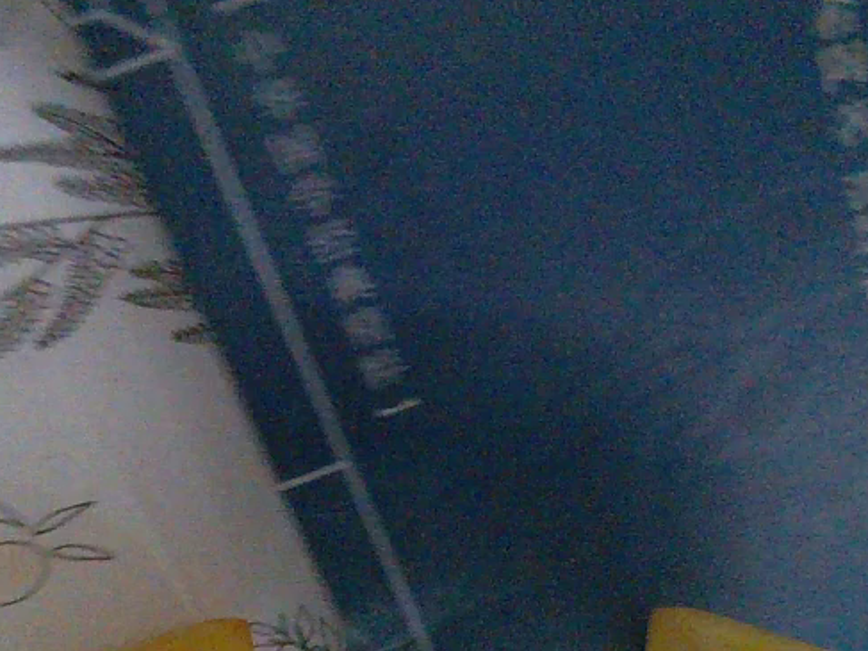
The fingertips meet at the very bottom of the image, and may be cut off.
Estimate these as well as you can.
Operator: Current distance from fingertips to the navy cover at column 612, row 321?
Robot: Roughly 1.9 inches.
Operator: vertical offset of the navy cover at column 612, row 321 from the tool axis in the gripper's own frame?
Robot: Up 1.6 inches.
